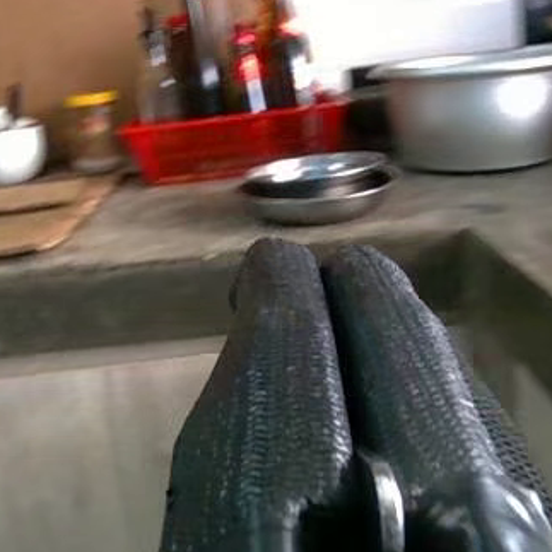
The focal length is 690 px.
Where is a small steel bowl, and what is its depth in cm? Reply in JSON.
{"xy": [325, 209], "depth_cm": 62.7}
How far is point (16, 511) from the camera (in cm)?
65.7
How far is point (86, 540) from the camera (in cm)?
66.4
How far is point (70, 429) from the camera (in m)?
0.634
